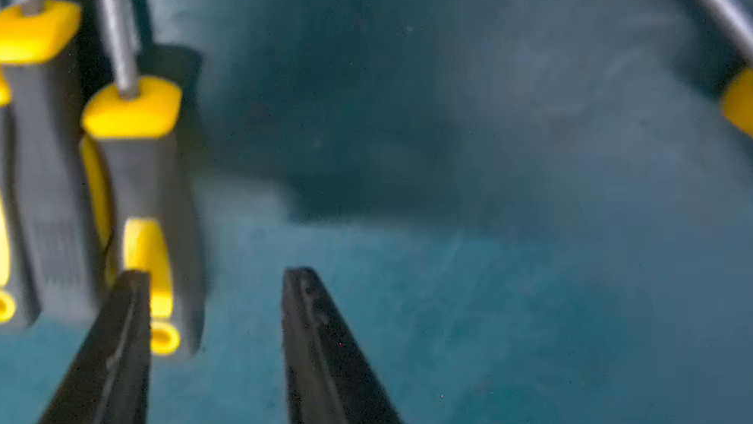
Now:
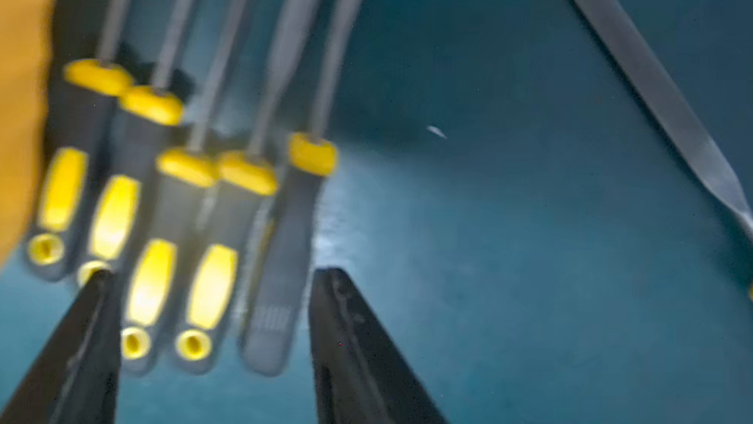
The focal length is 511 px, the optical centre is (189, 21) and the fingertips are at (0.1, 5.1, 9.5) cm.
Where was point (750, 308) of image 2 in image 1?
[722, 128]
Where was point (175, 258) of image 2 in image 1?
out of view
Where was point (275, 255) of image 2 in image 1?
[30, 180]
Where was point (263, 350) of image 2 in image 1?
[70, 294]
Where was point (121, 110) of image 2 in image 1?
out of view
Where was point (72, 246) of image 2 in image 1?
out of view
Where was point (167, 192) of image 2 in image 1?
out of view
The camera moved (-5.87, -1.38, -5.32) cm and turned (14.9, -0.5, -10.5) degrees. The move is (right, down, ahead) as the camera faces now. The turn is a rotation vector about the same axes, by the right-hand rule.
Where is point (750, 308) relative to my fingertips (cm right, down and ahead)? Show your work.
Same point in image 1: (722, 128)
Lens distortion: small, but non-square pixels can throw off triangulation
Depth ≈ 13.5 cm
Right of the camera ≈ 14.9 cm
Down from the camera ≈ 7.1 cm
Offset = (right, down, depth) − fingertips = (14.9, 7.1, 13.5) − (0.1, 5.1, 9.5) = (14.8, 2.0, 4.0) cm
Between the fingers? no
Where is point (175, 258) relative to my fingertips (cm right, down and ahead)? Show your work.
Same point in image 1: out of view, so can't triangulate
Depth ≈ 13.9 cm
Right of the camera ≈ -0.4 cm
Down from the camera ≈ 6.0 cm
Offset = (right, down, depth) − fingertips = (-0.4, 6.0, 13.9) − (0.1, 5.1, 9.5) = (-0.5, 0.9, 4.4) cm
Between the fingers? no
